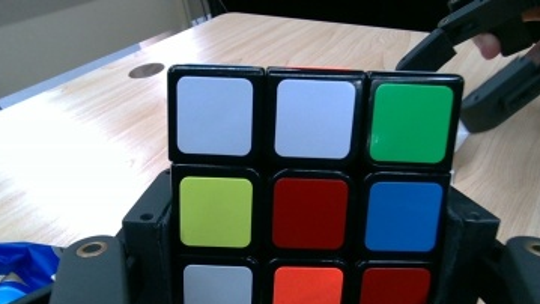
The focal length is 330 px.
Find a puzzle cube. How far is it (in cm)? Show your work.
Location: (313, 199)
Opposite edges: (174, 196), (446, 205)
Size in the image = √((446 - 174)² + (205 - 196)²) = 272 px
True size ≈ 5.9 cm
Distance = focal length · true size / size in the image = 330 · 5.9 / 272 = 7.2 cm
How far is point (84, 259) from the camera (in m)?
0.066
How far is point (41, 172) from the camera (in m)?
0.287
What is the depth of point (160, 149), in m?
0.291
